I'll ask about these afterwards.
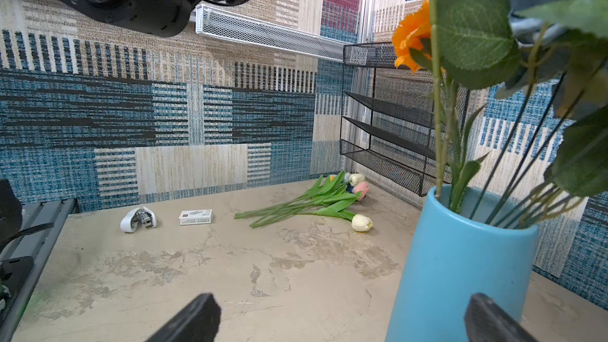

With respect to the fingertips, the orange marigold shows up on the right side of the frame.
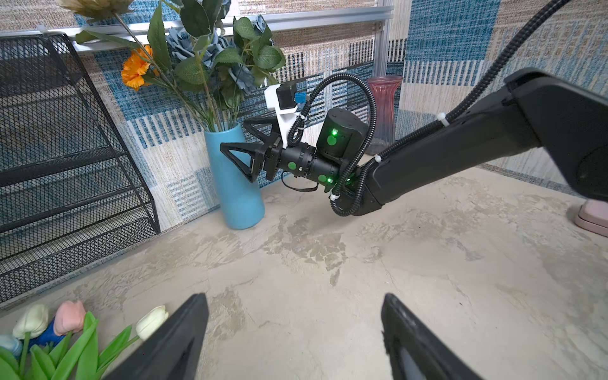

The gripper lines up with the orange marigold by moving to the left.
